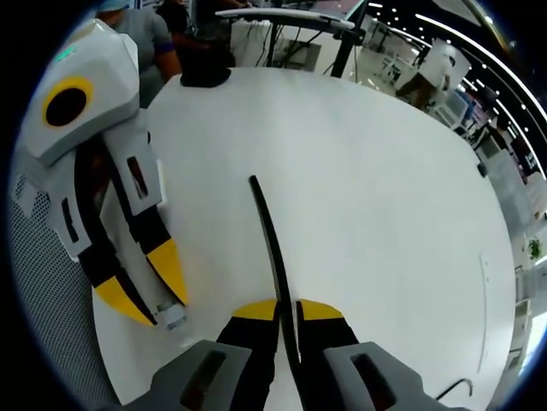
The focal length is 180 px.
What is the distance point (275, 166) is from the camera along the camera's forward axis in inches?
6.79

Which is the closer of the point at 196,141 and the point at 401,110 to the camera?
the point at 196,141

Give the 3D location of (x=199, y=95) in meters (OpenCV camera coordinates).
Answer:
(-0.128, -0.183, 0.217)

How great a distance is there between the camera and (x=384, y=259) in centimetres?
14.8

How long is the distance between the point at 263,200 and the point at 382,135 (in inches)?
8.96

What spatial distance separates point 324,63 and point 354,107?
1.497 meters

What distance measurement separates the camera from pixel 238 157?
171mm

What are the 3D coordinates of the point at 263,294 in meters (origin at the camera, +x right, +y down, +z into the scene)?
(-0.013, 0.058, 0.121)

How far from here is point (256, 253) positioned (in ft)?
0.440

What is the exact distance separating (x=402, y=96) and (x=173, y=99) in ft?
12.377

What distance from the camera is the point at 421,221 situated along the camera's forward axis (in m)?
0.178

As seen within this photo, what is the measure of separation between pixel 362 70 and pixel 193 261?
4316mm

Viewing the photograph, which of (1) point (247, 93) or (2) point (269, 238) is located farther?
(1) point (247, 93)

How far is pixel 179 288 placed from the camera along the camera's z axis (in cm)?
9.7

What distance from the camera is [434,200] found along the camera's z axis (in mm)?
201

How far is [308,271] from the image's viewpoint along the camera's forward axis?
0.134 m

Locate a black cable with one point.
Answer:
(268, 235)

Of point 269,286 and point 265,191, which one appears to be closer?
point 269,286
